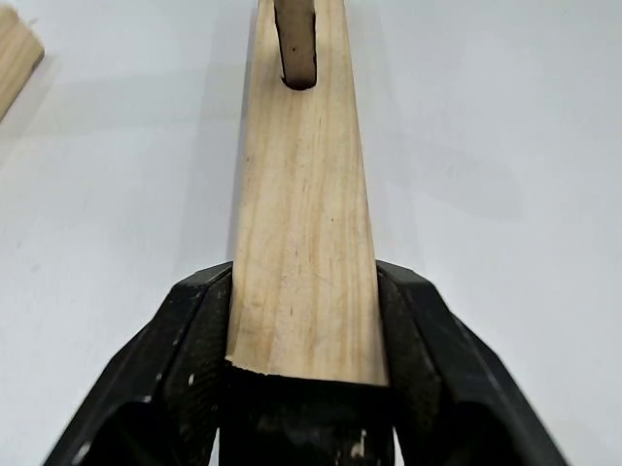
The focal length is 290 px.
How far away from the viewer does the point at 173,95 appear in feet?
0.50

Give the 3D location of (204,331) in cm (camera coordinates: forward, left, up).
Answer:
(6.7, 2.3, -1.8)

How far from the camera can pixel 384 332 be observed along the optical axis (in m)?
0.08

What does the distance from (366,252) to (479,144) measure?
9.2cm

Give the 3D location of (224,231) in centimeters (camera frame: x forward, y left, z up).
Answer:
(11.7, 3.3, 0.8)

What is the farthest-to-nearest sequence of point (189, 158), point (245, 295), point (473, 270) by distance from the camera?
point (189, 158) > point (473, 270) > point (245, 295)

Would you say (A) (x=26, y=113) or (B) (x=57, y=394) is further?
(A) (x=26, y=113)

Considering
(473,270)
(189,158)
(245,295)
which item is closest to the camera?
(245,295)

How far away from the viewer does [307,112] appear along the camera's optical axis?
0.11 meters

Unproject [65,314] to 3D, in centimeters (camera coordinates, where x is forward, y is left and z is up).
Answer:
(10.3, 8.4, -2.2)

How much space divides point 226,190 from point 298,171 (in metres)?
0.04

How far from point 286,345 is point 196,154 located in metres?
0.10

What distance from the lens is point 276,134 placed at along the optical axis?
0.11 m

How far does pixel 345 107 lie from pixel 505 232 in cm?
7.7

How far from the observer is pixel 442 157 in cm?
13.0

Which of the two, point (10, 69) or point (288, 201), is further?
point (10, 69)

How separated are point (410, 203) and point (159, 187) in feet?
0.35

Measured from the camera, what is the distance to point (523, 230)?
112 millimetres

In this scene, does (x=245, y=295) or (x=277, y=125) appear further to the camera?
(x=277, y=125)

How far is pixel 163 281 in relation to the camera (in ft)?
0.36

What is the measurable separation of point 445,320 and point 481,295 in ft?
0.17

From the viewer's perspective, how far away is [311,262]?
8.5cm

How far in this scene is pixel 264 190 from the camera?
0.321ft
